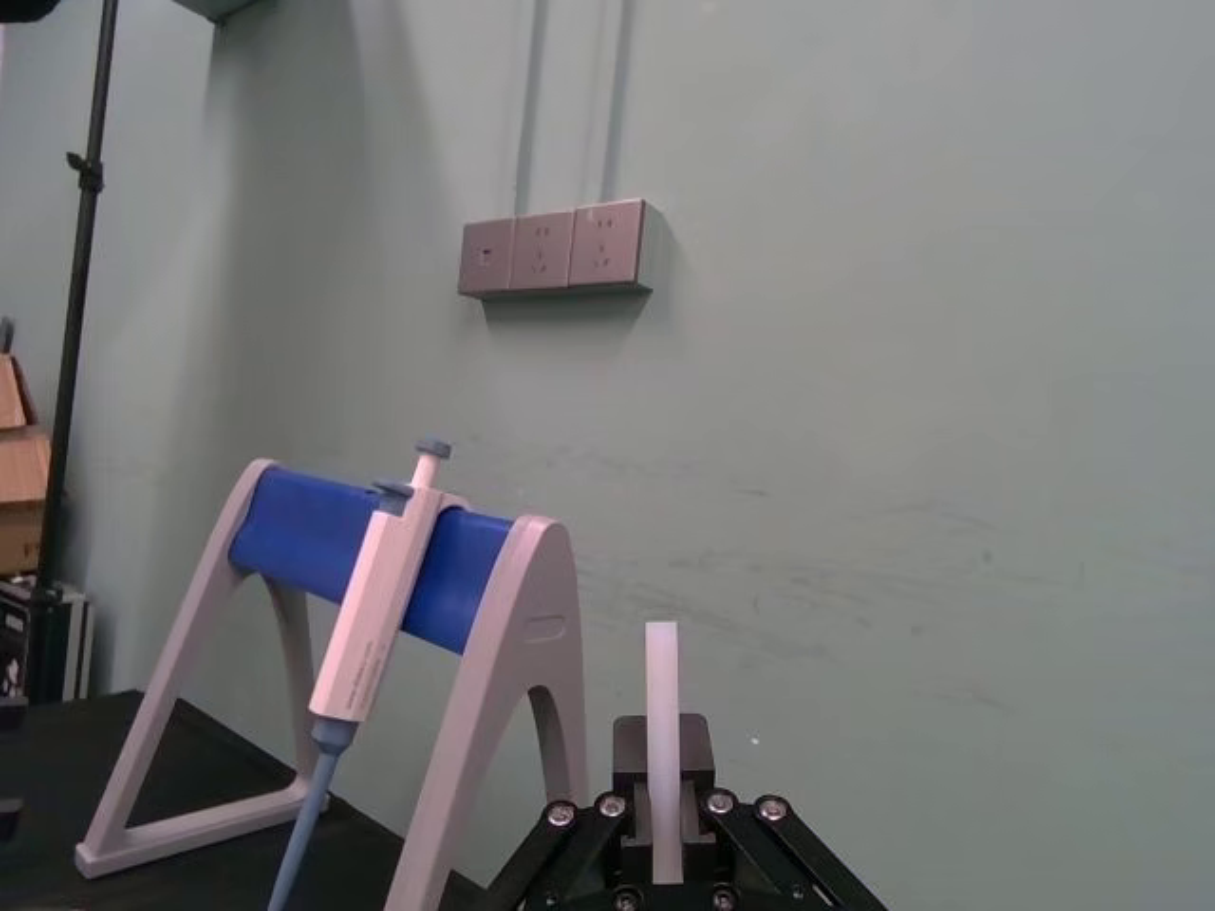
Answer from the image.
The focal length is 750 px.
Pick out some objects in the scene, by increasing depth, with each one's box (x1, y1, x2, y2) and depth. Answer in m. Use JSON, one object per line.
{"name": "blue white pipette stand", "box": [76, 452, 587, 911], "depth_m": 0.438}
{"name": "pink wall socket", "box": [570, 199, 649, 287], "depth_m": 0.781}
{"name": "pink wall socket", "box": [509, 211, 573, 290], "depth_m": 0.833}
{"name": "pink wall socket", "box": [458, 218, 516, 296], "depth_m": 0.882}
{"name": "cardboard box", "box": [0, 355, 36, 431], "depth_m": 1.525}
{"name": "cardboard box", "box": [0, 427, 49, 577], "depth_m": 1.526}

